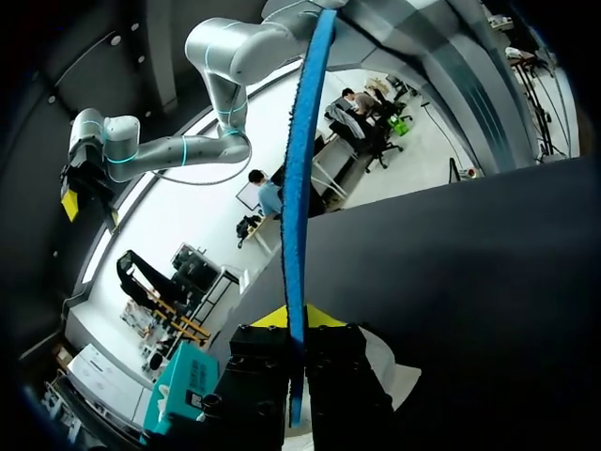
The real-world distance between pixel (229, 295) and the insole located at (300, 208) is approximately 3.18m.
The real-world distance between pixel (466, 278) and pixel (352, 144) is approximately 2.73m.
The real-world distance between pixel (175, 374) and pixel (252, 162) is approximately 3.16m.
